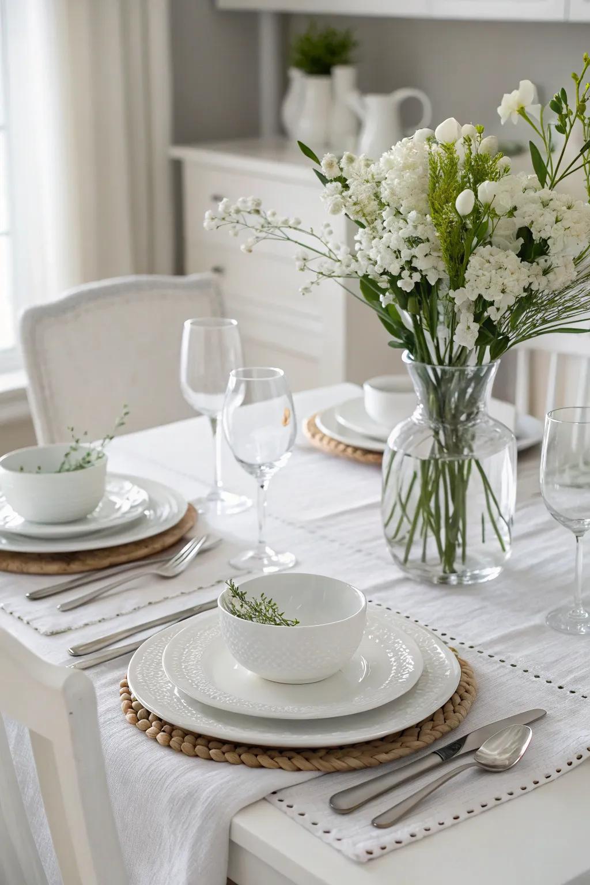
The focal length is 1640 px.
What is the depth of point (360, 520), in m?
2.089
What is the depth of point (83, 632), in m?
1.751
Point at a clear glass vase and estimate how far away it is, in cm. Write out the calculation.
Position in the image: (450, 480)
Edge pixels: (449, 582), (450, 366)
Size in pixels = √((450 - 449)² + (582 - 366)²) = 216 px
Physical size ≈ 24.6 cm
Distance from the camera = focal length · physical size / size in pixels = 1640 · 24.6 / 216 = 186.8 cm
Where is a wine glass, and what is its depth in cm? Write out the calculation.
Position in the image: (260, 446)
Edge pixels: (256, 368), (264, 572)
Size in pixels = √((264 - 256)² + (572 - 368)²) = 204 px
Physical size ≈ 23.6 cm
Distance from the camera = focal length · physical size / size in pixels = 1640 · 23.6 / 204 = 189.7 cm
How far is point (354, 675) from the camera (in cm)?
158.6
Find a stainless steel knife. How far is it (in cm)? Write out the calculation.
Position in the image: (426, 763)
Edge pixels: (330, 807), (546, 710)
Size in pixels = √((546 - 330)² + (807 - 710)²) = 237 px
Physical size ≈ 21.1 cm
Distance from the camera = focal length · physical size / size in pixels = 1640 · 21.1 / 237 = 146.0 cm
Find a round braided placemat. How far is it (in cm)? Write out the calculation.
Position in the image: (308, 756)
Edge pixels: (127, 721), (462, 721)
Size in pixels = 462 - 127 = 335 px
Physical size ≈ 30.6 cm
Distance from the camera = focal length · physical size / size in pixels = 1640 · 30.6 / 335 = 149.8 cm
